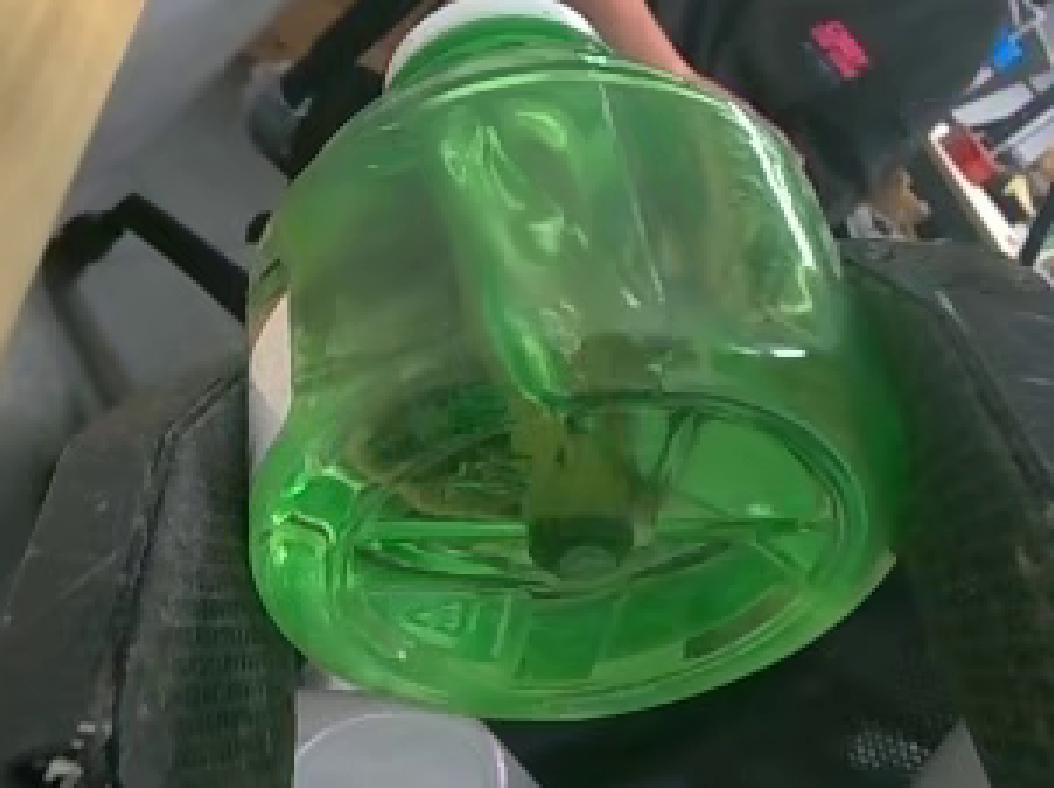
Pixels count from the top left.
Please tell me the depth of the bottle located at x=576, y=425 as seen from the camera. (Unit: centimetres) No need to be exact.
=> 8 cm.
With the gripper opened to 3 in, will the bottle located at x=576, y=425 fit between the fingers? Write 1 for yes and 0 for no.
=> 1
